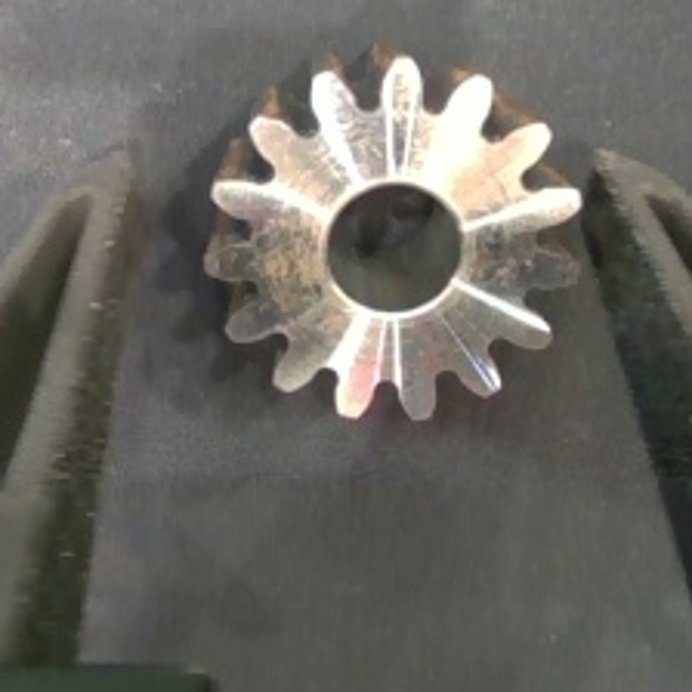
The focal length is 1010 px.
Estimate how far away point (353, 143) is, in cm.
11.0
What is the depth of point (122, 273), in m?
0.10
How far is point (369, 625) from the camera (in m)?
0.15
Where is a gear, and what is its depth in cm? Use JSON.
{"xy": [400, 152], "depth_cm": 10.9}
